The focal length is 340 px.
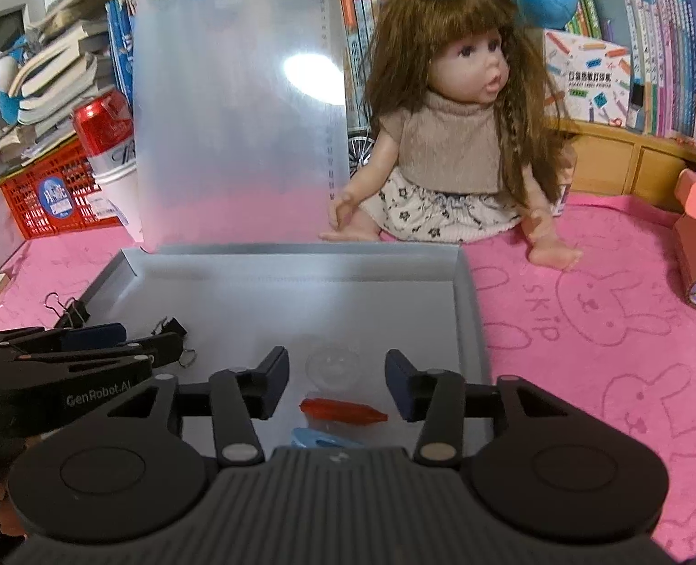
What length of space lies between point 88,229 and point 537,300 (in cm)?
58.2

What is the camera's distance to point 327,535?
0.038 meters

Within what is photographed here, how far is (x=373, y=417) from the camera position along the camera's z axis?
0.163 meters

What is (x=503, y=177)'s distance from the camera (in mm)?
245

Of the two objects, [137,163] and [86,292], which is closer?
[86,292]

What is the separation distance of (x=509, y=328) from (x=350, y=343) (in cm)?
10.6

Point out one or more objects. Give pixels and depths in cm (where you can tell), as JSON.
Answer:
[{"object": "blue clip", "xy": [322, 438], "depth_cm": 15.5}, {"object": "clear disc", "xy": [333, 366]}]

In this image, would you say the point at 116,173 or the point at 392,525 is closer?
the point at 392,525

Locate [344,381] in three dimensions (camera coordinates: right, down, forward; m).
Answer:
(-0.002, 0.056, 0.188)

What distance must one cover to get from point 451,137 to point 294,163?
14.1 cm

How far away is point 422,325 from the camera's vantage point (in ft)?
0.696

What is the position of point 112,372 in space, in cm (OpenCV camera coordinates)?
(-10.3, 4.0, 11.9)

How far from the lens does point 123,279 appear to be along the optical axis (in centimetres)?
27.3

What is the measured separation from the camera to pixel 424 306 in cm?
22.3

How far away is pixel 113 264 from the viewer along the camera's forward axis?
0.261 m

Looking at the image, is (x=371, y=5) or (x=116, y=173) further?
(x=116, y=173)

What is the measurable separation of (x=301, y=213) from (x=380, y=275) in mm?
108

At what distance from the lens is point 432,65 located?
19.6 centimetres
